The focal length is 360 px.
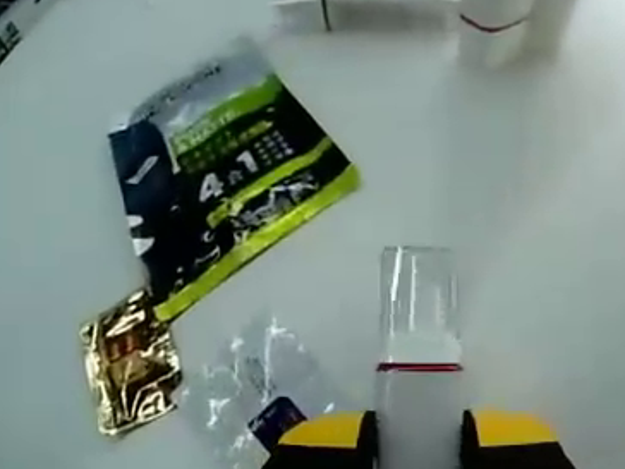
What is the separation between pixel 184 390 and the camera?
14.6 centimetres

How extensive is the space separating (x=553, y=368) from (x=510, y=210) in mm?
71

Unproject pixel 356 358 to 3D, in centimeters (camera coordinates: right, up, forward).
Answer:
(1.6, -4.8, 13.4)

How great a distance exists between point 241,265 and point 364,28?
0.547 ft

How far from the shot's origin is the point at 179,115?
0.211 m

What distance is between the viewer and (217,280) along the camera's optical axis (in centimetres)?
16.2

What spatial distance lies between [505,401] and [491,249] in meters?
0.062

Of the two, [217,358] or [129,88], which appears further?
[129,88]

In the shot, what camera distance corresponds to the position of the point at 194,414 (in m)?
0.141

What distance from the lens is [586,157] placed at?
0.141 m

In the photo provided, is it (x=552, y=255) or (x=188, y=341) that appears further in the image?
(x=188, y=341)

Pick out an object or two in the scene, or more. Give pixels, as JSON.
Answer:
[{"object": "clear-capped bottle", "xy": [419, 418]}]

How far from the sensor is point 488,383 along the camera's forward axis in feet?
0.384

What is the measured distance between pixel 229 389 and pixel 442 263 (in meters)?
0.101

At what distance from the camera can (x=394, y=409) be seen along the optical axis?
0.100 meters

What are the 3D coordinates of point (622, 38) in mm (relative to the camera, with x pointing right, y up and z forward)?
(217, 158, 168)

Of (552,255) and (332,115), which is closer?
(552,255)

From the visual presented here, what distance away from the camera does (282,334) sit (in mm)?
145
